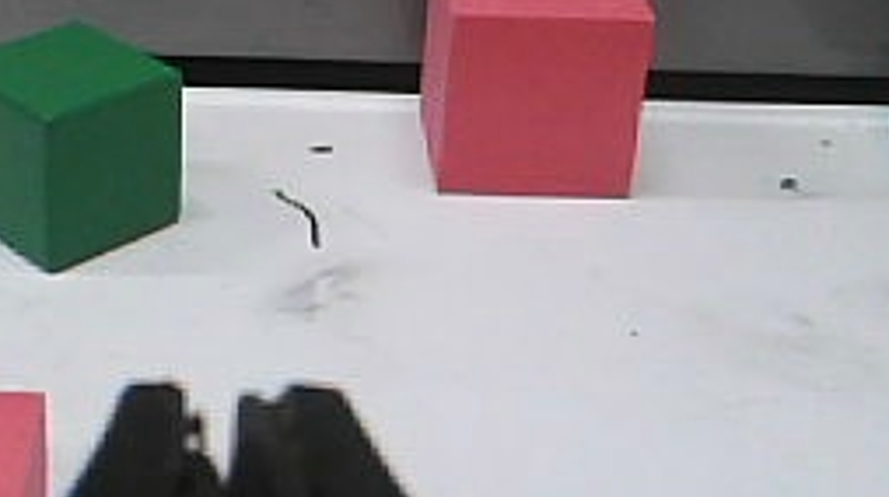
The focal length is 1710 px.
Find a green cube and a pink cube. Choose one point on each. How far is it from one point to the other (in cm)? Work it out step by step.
Green cube: at (64, 117), depth ~ 45.5 cm
Pink cube: at (540, 29), depth ~ 49.4 cm
Difference across the image ~ 13.5 cm
Depth difference = 49.4 - 45.5 = 3.9 cm
Straight-line distance = sqrt(difference across the image**2 + depth difference**2) = sqrt(13.5**2 + 3.9**2) = 14.1 cm
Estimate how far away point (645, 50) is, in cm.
49.8
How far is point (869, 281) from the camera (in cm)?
48.7
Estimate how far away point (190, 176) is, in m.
0.53
